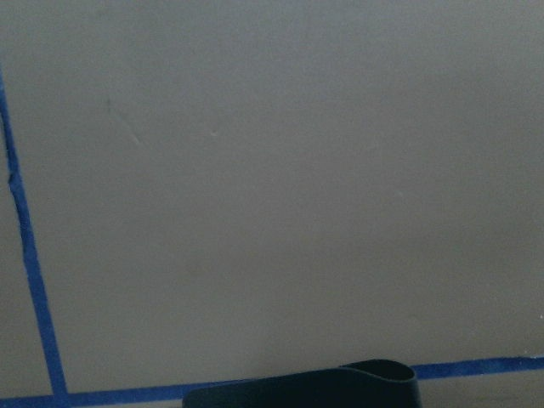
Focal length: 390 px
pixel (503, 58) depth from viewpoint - 21 cm
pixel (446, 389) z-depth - 24 cm
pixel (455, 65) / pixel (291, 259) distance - 14 cm
